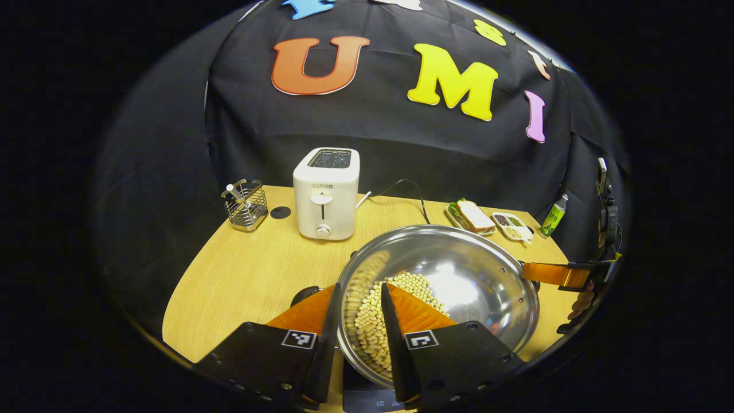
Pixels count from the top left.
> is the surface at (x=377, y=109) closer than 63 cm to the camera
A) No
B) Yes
B) Yes
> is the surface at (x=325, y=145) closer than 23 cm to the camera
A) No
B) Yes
A) No
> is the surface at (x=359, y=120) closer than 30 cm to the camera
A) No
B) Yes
A) No
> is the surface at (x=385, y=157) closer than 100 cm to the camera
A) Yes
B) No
A) Yes
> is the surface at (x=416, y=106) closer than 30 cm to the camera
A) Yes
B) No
B) No
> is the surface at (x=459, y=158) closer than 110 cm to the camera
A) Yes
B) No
A) Yes
